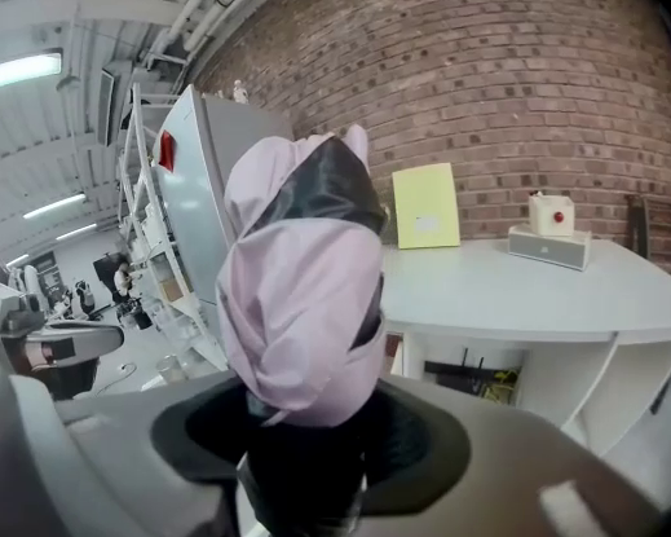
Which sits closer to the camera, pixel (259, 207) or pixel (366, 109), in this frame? pixel (259, 207)
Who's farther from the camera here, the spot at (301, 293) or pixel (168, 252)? pixel (168, 252)
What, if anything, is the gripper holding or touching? A pink and black fabric bundle
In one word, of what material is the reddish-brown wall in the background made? Brick
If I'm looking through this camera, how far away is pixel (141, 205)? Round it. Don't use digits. one hundred two centimetres
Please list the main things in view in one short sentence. The photo shows a bundle of pink and black fabric, a white table, a yellow rectangular item, a small white item with a red dot on a grey box, a brick wall, white shelving and ceiling lights.
